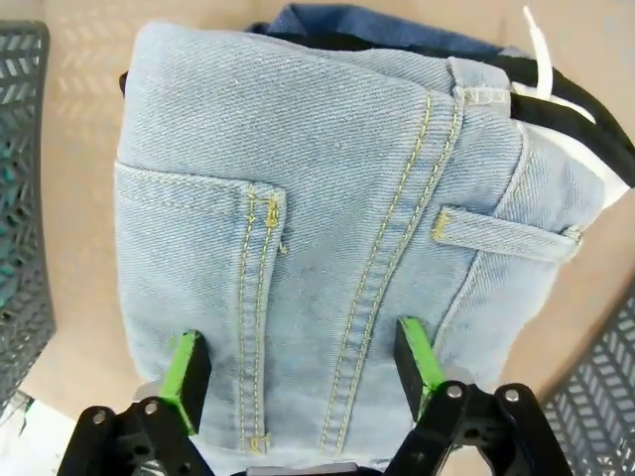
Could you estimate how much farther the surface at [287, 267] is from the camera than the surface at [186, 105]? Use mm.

22 millimetres farther.

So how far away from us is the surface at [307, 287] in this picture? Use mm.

Approximately 114 millimetres.

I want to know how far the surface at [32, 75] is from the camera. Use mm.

Close to 155 millimetres.

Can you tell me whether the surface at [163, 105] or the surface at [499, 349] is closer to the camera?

That's the surface at [163, 105].

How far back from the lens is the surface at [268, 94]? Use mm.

Looks like 85 millimetres.

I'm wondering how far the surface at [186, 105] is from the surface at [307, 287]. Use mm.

About 65 millimetres apart.

